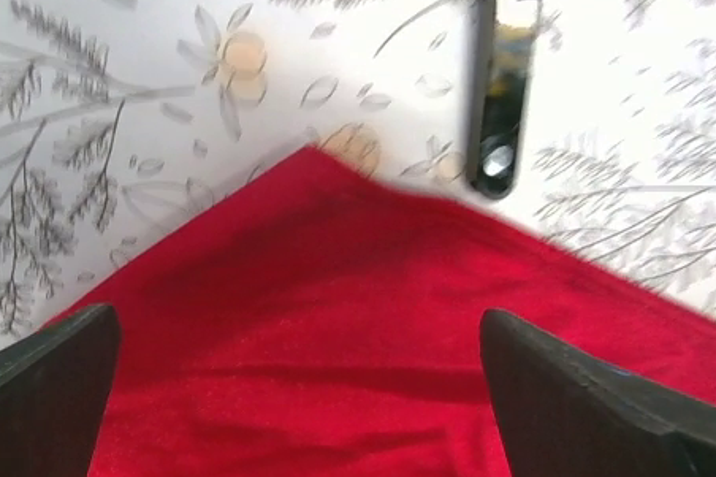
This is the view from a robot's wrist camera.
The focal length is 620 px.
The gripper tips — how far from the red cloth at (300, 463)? Around 77 mm.
